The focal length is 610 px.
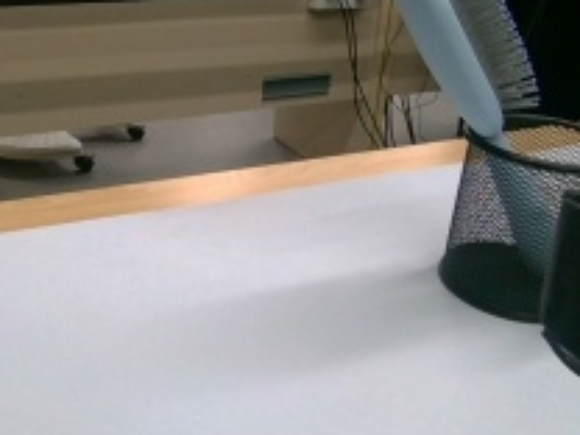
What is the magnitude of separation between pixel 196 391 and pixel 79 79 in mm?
1263

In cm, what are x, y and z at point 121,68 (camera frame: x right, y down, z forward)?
(-41.6, -36.8, 143.1)

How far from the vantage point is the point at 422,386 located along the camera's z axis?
0.317 m

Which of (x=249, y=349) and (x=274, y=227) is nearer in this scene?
(x=249, y=349)

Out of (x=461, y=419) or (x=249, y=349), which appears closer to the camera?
(x=461, y=419)

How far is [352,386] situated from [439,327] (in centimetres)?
7.6

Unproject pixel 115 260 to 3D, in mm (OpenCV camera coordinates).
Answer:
(-115, 29, 389)

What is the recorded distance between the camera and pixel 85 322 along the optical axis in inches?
12.99

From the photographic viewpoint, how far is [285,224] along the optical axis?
456mm

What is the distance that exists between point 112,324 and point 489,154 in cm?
22.5

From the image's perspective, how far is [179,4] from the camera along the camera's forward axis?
1418 mm

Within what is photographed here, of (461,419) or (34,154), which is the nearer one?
(461,419)

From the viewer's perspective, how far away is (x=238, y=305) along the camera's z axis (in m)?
0.361

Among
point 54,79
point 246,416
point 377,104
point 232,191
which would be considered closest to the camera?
point 246,416

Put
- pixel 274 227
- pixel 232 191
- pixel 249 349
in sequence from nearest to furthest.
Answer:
pixel 249 349, pixel 274 227, pixel 232 191

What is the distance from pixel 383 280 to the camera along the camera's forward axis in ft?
1.318

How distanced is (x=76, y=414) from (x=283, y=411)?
0.095 meters

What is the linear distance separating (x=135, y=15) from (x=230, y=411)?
50.34 inches

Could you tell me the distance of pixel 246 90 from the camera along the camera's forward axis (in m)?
1.626

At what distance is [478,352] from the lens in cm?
34.6

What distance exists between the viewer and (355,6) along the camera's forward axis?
64.33 inches

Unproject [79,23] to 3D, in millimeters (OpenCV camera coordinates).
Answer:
(-488, -451, 1325)

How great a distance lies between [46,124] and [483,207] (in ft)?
4.197
